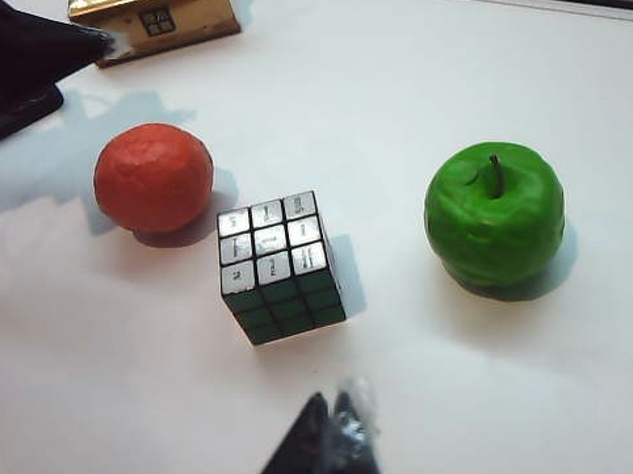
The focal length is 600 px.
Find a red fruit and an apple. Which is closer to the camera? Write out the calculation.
Red fruit: pixel (152, 176), depth: about 36.3 cm
Apple: pixel (494, 222), depth: about 30.6 cm
Compare the depths: 30.6 < 36.3
Closer: apple
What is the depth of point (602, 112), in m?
0.440
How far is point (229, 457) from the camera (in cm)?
31.0
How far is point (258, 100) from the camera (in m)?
0.495
